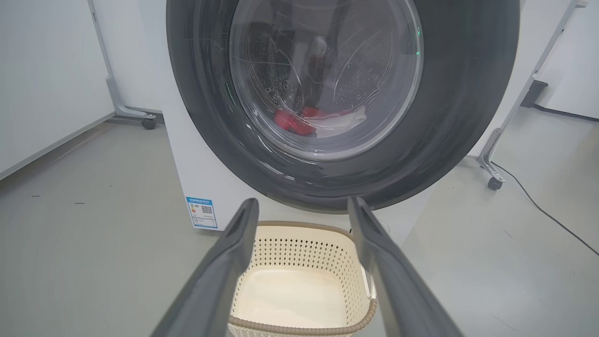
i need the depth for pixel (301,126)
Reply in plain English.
Seen from the camera, pixel (301,126) lies at a depth of 16.0 inches.
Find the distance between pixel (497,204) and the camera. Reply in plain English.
Relative to the camera, pixel (497,204) sits at a depth of 31.1 inches.
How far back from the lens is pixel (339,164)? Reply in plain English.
Pixel (339,164) appears at a camera distance of 15.4 inches.
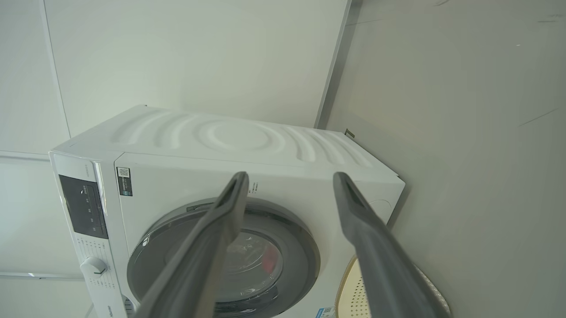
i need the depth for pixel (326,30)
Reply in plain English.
Seen from the camera, pixel (326,30) lies at a depth of 33.1 inches.
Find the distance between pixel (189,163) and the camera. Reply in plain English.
Relative to the camera, pixel (189,163) sits at a depth of 16.2 inches.
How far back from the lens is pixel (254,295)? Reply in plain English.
Pixel (254,295) appears at a camera distance of 24.4 inches.
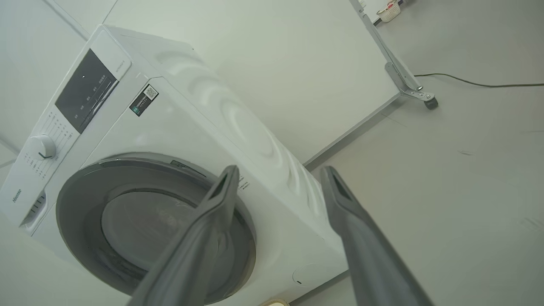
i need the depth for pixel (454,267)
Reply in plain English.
Seen from the camera, pixel (454,267) lies at a depth of 13.4 inches.
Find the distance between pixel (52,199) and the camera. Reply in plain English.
Relative to the camera, pixel (52,199) sits at a depth of 17.3 inches.
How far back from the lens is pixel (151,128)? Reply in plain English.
Pixel (151,128) appears at a camera distance of 14.7 inches.
